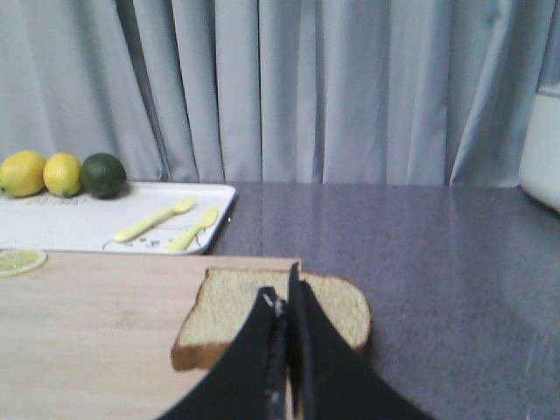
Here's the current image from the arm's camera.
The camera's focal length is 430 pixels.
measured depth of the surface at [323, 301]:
34.6 cm
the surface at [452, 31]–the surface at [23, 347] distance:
69.8 cm
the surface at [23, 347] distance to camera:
31.8 cm
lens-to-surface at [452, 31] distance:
68.4 cm
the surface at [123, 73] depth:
74.3 cm
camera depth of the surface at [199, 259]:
45.5 cm
